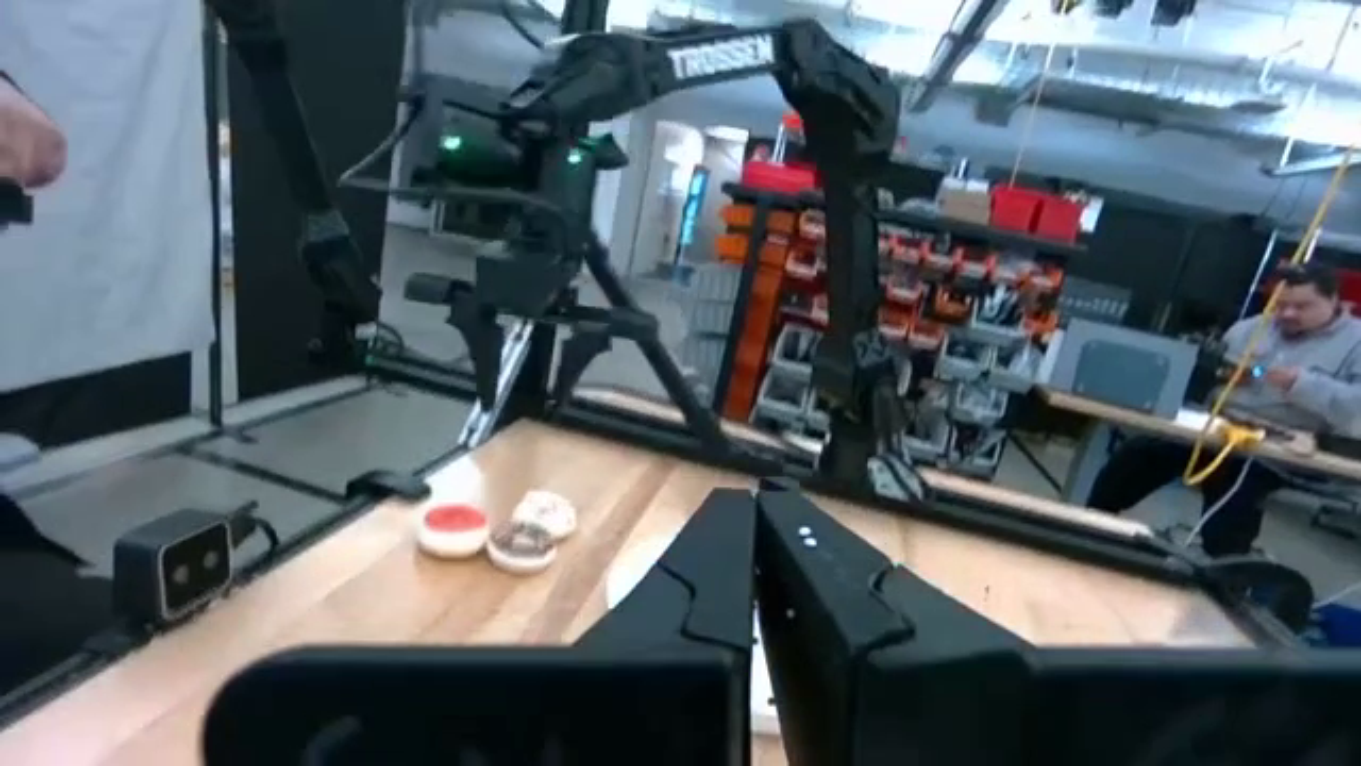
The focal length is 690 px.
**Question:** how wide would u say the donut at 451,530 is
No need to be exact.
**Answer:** 0.05 meters.

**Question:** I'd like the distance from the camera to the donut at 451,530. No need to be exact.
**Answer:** 0.48 meters.

